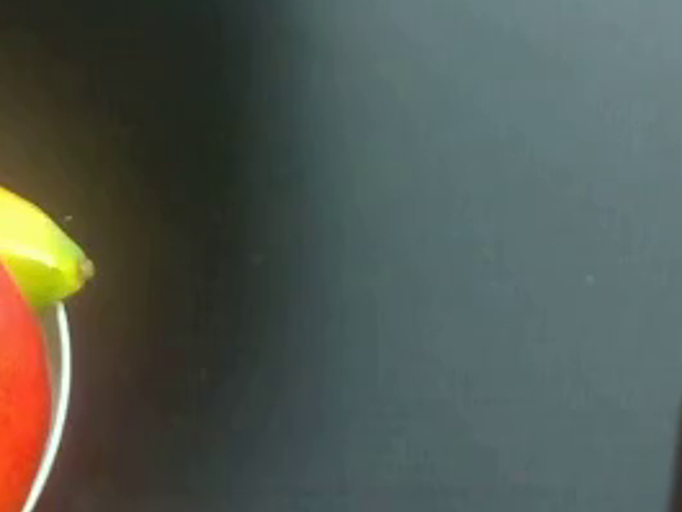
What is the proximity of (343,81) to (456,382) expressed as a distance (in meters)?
0.115

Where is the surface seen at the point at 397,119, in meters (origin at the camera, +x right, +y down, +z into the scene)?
(0.015, -0.037, 0.424)

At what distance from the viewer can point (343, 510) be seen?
0.326m

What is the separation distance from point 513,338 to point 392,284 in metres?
0.032

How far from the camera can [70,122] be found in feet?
1.365

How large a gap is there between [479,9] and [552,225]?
0.315ft

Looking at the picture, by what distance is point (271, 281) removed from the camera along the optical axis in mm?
374

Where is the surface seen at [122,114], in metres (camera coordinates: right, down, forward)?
(-0.059, -0.038, 0.419)

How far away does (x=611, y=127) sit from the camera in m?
0.426

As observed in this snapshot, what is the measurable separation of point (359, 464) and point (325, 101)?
0.418 ft

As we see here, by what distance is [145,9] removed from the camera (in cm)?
45.7

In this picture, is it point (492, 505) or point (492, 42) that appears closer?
point (492, 505)

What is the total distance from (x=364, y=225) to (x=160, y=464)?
3.57 inches

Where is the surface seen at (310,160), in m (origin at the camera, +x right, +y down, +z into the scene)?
(-0.008, -0.025, 0.409)

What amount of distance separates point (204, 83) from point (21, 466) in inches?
7.02

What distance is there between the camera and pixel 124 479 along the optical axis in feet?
1.076

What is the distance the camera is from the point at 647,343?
1.202 ft

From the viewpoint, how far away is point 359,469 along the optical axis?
0.334m

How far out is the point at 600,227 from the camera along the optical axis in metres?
0.396
